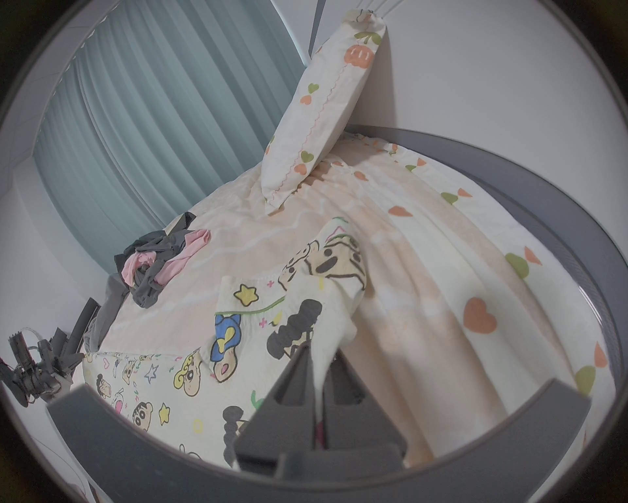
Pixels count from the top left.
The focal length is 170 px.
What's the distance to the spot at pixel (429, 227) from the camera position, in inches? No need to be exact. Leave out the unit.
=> 5
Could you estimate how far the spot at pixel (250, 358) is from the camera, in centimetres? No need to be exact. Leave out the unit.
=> 10
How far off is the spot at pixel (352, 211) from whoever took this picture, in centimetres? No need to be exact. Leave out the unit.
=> 18
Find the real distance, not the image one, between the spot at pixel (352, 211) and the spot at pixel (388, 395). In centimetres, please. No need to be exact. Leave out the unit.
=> 17
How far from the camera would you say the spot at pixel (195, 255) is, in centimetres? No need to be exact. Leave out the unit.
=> 30
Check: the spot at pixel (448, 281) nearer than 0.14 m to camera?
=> yes
